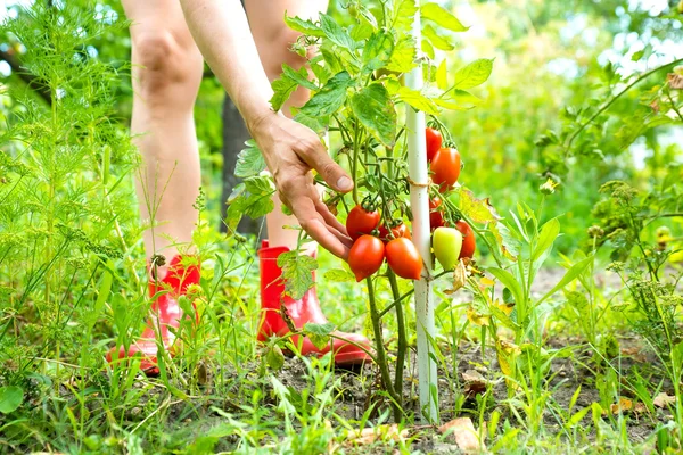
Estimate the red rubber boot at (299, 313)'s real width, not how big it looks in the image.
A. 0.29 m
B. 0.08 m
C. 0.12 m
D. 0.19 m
C. 0.12 m

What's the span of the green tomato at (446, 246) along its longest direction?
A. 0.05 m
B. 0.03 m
A. 0.05 m

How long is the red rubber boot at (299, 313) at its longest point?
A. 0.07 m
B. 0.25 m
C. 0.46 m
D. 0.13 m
B. 0.25 m

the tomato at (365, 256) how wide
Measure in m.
0.04 m

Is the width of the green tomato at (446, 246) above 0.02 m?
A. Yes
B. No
A. Yes

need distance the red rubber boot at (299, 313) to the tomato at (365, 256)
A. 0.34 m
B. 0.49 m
B. 0.49 m

